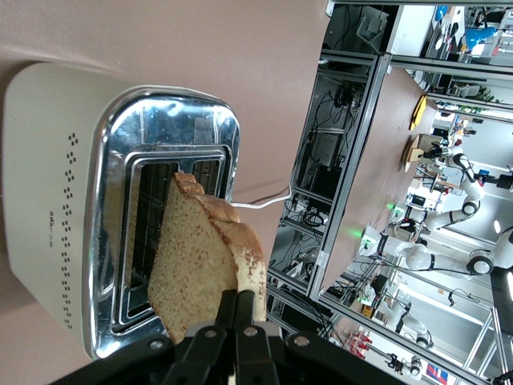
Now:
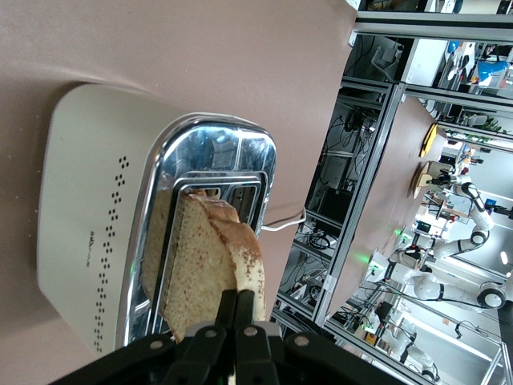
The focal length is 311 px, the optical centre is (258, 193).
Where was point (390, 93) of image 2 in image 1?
[376, 65]
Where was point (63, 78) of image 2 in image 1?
[14, 57]
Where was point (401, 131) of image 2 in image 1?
[388, 104]
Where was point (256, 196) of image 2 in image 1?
[221, 169]
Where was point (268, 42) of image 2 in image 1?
[238, 15]
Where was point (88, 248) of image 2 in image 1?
[49, 228]
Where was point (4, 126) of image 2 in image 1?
out of view
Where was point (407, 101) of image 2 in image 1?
[393, 72]
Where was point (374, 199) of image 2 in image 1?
[364, 174]
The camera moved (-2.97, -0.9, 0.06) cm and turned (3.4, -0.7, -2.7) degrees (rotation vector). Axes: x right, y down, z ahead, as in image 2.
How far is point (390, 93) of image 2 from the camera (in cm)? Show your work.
Match in image 1: (376, 65)
Lens distortion: small
With the camera's turn undone = (376, 65) rotated by (-3.4, 0.7, 2.7) degrees = (383, 91)
Shift in x = 383 - 390 = -7 px, too small to triangulate
Depth: about 129.1 cm
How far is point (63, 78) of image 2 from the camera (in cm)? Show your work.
Match in image 1: (14, 57)
Lens distortion: small
With the camera's turn undone = (14, 57) rotated by (-3.4, 0.7, 2.7) degrees = (32, 69)
Shift in x = 32 - 63 = -31 px
Pixels from centre = 32 - 258 = -226 px
Depth = (focal length * move right - pixels from centre * move ahead) / shift = (311 * (-2.97) - (-226) * 0.06) / (-31) = (-923.67 - (-13.56)) / (-31) = -910.11 / (-31) = 29.4 cm
